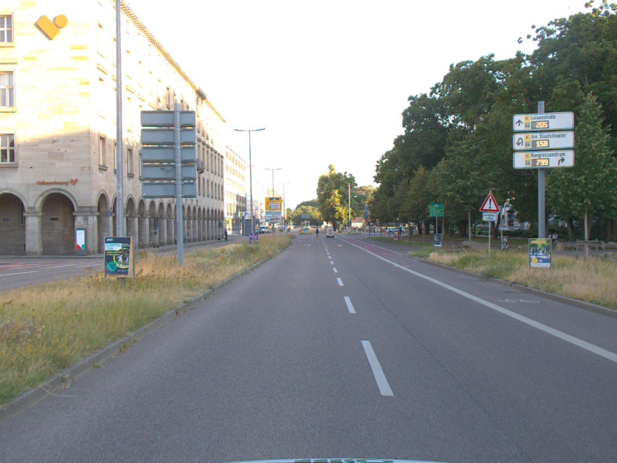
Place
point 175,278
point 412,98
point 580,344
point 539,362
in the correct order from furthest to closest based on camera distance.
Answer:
point 412,98 → point 175,278 → point 580,344 → point 539,362

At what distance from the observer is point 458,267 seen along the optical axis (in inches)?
1004

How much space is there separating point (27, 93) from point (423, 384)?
45.9m

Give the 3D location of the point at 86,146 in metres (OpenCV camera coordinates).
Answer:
(-16.17, -5.93, 45.35)

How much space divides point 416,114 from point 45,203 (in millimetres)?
42979

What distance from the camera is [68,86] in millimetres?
45333

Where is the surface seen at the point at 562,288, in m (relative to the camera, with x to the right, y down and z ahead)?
(6.13, 1.31, 15.05)

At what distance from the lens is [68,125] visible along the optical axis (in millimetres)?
45350

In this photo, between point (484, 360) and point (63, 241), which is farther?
point (63, 241)

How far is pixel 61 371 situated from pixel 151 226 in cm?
5942

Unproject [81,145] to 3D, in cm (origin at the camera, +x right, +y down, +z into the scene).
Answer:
(-1649, -595, 4535)

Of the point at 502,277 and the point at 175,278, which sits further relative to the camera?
the point at 502,277

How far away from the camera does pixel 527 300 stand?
14.5 m

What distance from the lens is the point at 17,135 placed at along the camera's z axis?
149 ft

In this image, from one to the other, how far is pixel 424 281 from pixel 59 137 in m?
34.5

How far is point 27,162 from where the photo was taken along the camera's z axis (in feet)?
149

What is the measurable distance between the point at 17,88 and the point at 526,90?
120ft

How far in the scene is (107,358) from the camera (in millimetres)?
7250

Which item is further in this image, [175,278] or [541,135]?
[541,135]

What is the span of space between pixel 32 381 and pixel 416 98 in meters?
76.4

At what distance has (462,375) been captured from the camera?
6.88 metres

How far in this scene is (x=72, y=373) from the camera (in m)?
6.20

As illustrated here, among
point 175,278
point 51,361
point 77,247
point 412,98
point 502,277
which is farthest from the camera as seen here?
point 412,98
